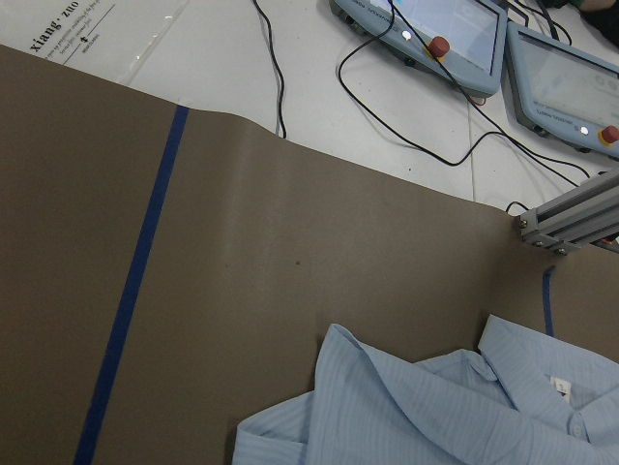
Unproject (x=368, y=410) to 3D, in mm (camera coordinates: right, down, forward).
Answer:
(46, 136, 350)

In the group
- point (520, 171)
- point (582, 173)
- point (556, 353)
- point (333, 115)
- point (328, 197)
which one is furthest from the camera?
point (582, 173)

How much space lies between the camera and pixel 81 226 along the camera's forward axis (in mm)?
320

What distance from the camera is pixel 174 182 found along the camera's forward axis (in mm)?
358

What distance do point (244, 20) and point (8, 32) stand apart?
27.2 centimetres

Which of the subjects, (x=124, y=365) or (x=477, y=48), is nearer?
(x=124, y=365)

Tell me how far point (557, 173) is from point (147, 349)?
69.5 centimetres

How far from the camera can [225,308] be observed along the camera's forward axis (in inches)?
13.29

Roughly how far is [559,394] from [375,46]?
1.707 feet

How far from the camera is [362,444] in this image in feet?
1.109

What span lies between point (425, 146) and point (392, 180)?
0.218 m

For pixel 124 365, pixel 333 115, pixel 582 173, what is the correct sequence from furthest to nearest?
1. pixel 582 173
2. pixel 333 115
3. pixel 124 365

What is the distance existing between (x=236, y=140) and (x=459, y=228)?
239 mm

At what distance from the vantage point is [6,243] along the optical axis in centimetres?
29.7

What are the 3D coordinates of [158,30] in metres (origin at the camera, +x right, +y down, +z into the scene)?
(-0.180, -0.242, 0.532)

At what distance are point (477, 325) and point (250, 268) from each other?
22.2 cm

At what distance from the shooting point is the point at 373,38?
25.80 inches

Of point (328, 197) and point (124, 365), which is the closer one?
point (124, 365)

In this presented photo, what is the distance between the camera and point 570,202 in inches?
17.09

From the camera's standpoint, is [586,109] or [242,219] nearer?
[242,219]

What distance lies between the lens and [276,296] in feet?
1.172

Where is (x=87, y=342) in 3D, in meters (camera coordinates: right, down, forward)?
(-0.145, 0.070, 0.294)

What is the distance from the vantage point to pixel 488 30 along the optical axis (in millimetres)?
751
